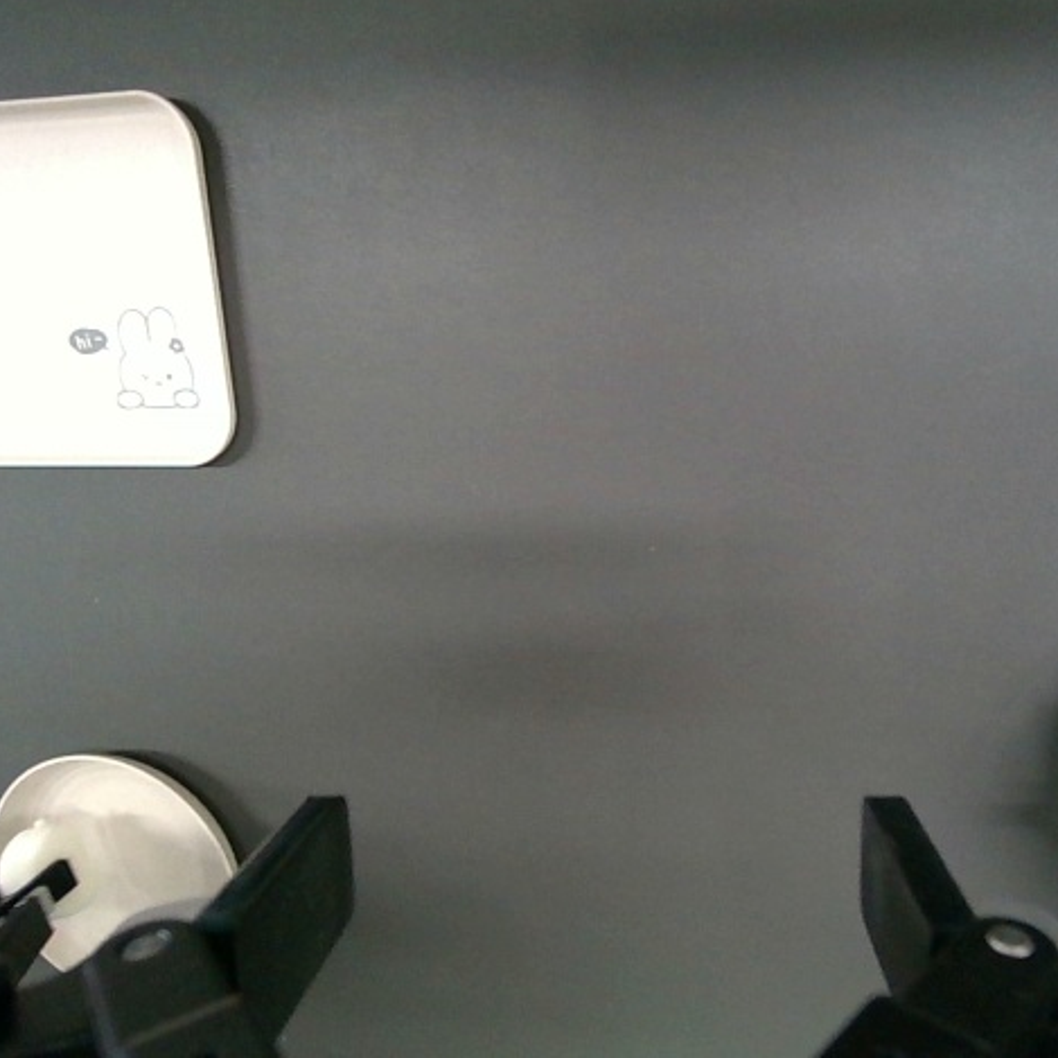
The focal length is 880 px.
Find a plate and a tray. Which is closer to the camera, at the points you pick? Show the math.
Plate: pixel (111, 833), depth ≈ 63.9 cm
Tray: pixel (55, 278), depth ≈ 55.0 cm
Comparison: 55.0 < 63.9
Answer: tray
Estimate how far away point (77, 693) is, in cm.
62.3
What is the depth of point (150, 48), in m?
0.507
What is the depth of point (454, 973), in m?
0.621
